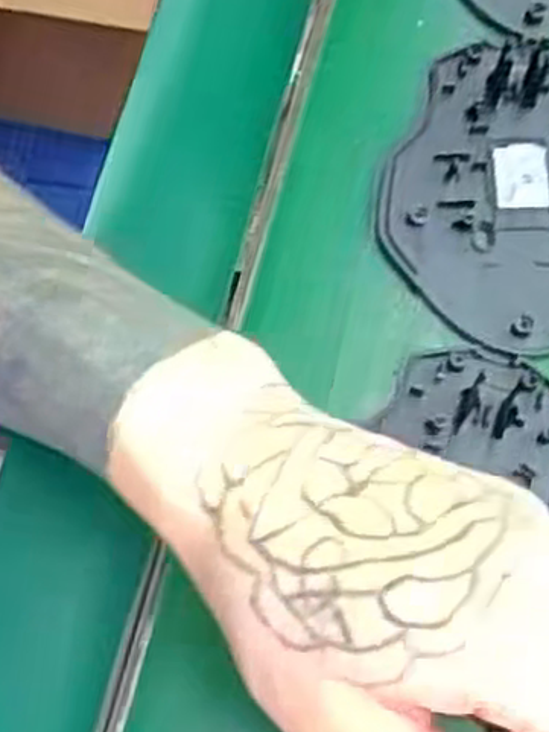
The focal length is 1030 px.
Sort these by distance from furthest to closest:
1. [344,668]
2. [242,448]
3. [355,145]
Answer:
[355,145], [242,448], [344,668]

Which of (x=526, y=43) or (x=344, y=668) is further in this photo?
(x=526, y=43)

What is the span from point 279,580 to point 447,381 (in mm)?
126

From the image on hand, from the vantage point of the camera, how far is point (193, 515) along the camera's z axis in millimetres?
228

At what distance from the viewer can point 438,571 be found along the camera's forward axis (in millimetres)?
212

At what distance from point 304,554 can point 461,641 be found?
0.118 ft

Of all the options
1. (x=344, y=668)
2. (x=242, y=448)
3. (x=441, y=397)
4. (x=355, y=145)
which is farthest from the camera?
(x=355, y=145)

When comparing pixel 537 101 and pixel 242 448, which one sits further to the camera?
pixel 537 101

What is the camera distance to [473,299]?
0.337m

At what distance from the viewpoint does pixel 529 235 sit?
349 millimetres

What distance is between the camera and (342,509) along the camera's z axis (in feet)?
0.732

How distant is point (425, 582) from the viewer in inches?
8.28

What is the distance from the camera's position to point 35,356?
0.241m

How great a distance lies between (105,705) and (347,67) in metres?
0.236

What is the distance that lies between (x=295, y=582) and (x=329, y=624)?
0.011 metres

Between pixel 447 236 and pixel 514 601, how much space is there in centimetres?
16.3

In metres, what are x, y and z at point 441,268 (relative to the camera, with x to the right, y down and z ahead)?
(0.052, -0.030, 0.343)

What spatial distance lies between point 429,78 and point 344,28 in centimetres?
4.0

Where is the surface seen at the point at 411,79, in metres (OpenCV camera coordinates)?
(0.044, -0.095, 0.373)

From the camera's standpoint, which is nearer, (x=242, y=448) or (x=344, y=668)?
(x=344, y=668)

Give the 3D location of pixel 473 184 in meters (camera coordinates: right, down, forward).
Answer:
(0.063, -0.057, 0.354)

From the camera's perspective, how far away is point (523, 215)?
1.153 feet

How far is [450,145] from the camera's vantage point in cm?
36.0
